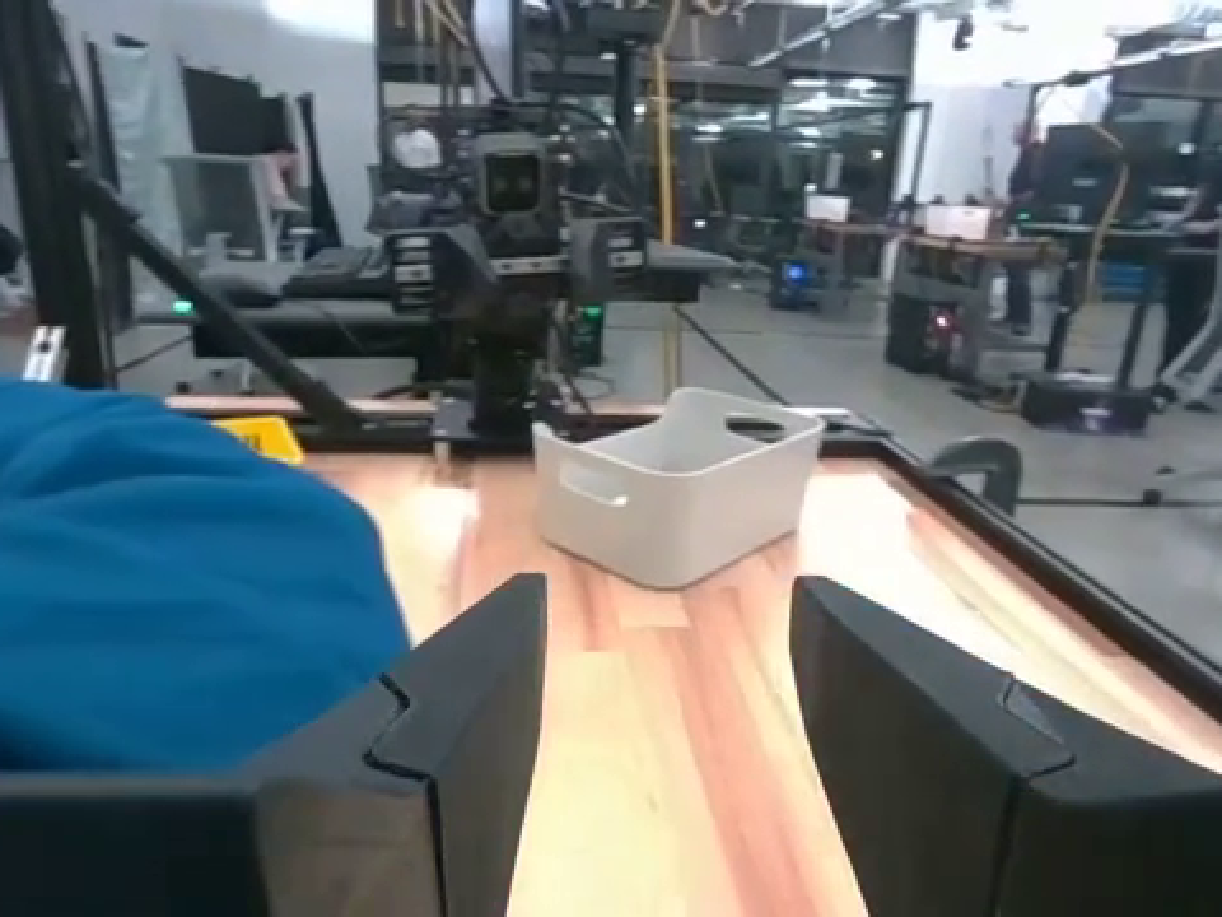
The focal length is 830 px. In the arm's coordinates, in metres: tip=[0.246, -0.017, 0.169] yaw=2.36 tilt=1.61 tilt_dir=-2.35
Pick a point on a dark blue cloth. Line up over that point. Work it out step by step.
Dark blue cloth: pixel (57, 561)
Where the gripper would land: below the picture
Gap right in the picture: about -0.099 m
Gap up in the picture: about 0.023 m
Picture right, in the arm's axes = (cos(yaw), sin(yaw)) = (cos(2.36), sin(2.36)) = (-0.710, 0.704)
Picture up, in the arm's axes = (-sin(yaw), cos(yaw)) = (-0.704, -0.710)
Move = gap right * picture right + gap up * picture up = -0.099 * (-0.710, 0.704) + 0.023 * (-0.704, -0.710) = (0.054, -0.086) m
New position = tip + move = (0.246, -0.017) + (0.054, -0.086) = (0.300, -0.103) m
Length of the move = sqrt(0.054^2 + (-0.086)^2) = 0.102 m
Lined up already (within 0.02 m)? 0.102 >= 0.02, so no
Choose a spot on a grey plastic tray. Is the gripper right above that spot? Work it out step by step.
Grey plastic tray: pixel (678, 480)
Where the gripper would land: below the picture
Gap right in the picture: about 0.038 m
Gap up in the picture: about 0.359 m
Picture right, in the arm's axes = (cos(yaw), sin(yaw)) = (cos(2.36), sin(2.36)) = (-0.710, 0.704)
Picture up, in the arm's axes = (-sin(yaw), cos(yaw)) = (-0.704, -0.710)
Move = gap right * picture right + gap up * picture up = 0.038 * (-0.710, 0.704) + 0.359 * (-0.704, -0.710) = (-0.280, -0.228) m
New position = tip + move = (0.246, -0.017) + (-0.280, -0.228) = (-0.034, -0.245) m
Length of the move = sqrt((-0.280)^2 + (-0.228)^2) = 0.361 m
Lined up (within 0.02 m)? 0.361 >= 0.02, so no
